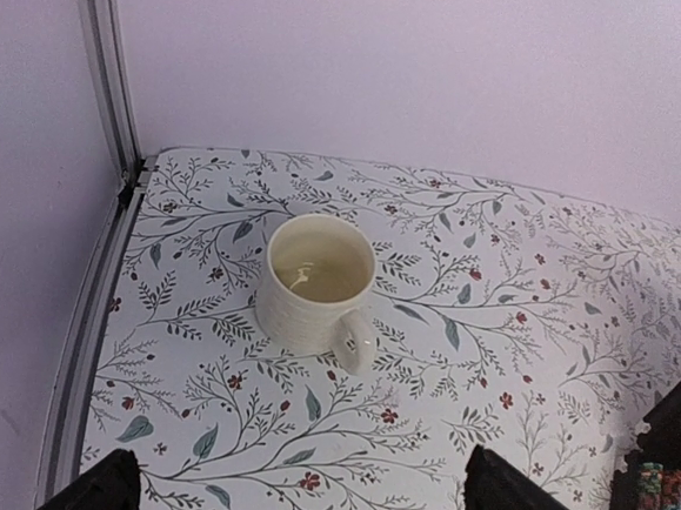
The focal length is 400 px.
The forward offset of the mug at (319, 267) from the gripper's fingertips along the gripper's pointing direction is 28.1 cm.
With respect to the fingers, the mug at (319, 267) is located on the right.
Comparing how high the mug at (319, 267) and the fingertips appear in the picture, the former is higher.
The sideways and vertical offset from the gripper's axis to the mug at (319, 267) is 1.6 cm right and 7.0 cm down.
